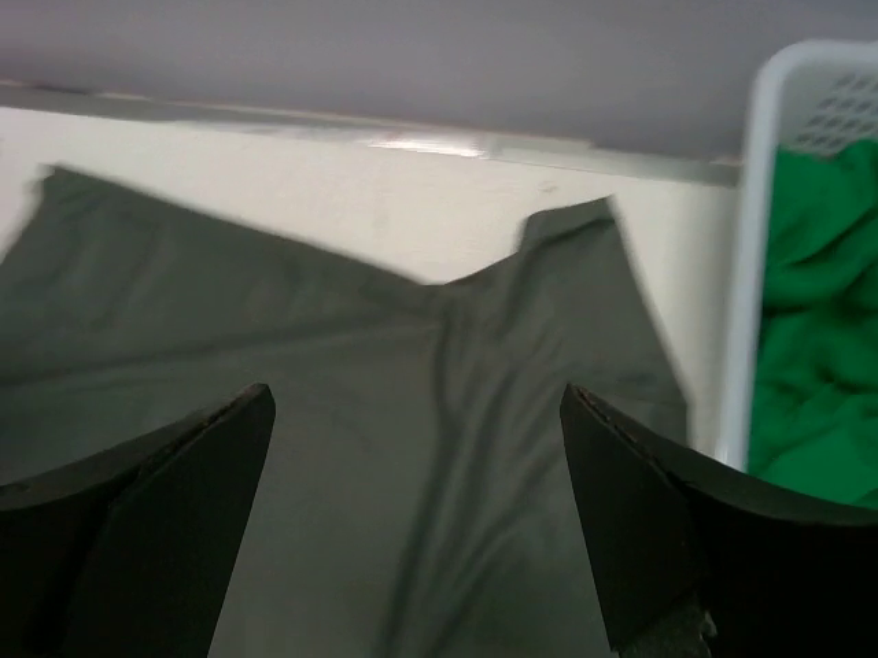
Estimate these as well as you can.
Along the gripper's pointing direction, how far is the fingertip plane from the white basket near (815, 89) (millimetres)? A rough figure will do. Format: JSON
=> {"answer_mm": 244}
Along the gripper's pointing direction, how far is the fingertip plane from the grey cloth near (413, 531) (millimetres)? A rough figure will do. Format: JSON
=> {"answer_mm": 43}
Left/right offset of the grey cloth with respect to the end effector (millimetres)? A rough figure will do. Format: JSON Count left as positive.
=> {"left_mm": 11}
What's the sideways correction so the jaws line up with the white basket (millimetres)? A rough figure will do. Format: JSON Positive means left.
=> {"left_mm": -235}
